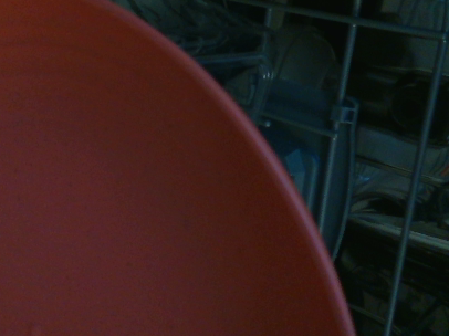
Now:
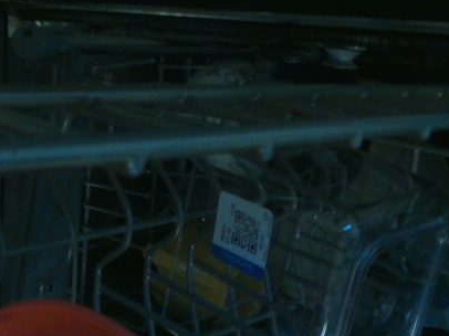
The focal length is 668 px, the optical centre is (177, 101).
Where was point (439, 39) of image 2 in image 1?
out of view
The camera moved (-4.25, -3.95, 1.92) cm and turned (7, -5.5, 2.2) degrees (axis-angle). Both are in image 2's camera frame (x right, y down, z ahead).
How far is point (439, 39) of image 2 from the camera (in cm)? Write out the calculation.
In image 1: out of view, so can't triangulate
Depth: about 38.2 cm
